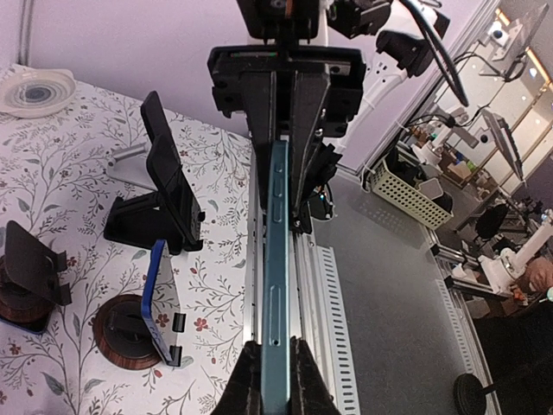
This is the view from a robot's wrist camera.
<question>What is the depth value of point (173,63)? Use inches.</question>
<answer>23.6 in.</answer>
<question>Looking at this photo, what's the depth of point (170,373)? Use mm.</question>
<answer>280 mm.</answer>
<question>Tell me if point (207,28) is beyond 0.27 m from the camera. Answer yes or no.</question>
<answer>Yes.</answer>
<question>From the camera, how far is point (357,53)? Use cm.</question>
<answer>16.5 cm.</answer>
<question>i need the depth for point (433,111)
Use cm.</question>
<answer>68.2 cm.</answer>
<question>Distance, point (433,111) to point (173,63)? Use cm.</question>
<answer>66.6 cm.</answer>
